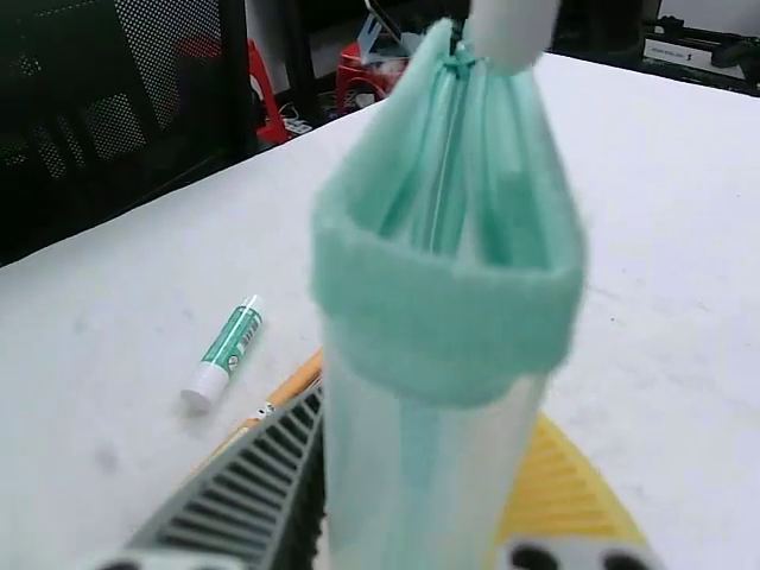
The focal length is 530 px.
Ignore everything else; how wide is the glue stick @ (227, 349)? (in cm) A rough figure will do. 2 cm.
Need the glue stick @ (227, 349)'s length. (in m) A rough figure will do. 0.09 m.
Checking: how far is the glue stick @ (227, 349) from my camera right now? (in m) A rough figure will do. 0.32 m.
